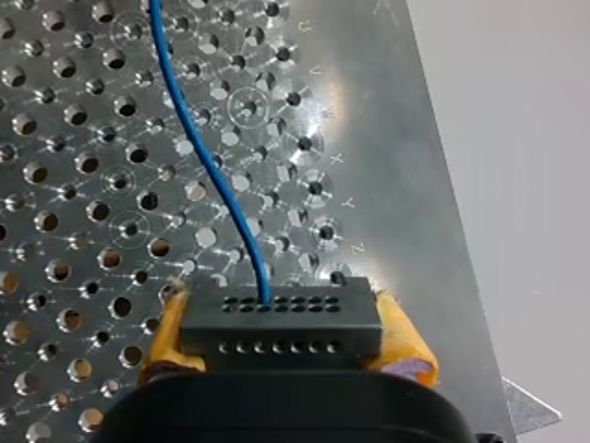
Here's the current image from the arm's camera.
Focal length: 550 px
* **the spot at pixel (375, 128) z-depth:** 24.9 centimeters
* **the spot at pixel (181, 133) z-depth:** 23.2 centimeters
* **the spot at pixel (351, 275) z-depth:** 23.8 centimeters
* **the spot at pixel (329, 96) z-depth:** 24.7 centimeters
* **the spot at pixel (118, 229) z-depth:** 22.3 centimeters
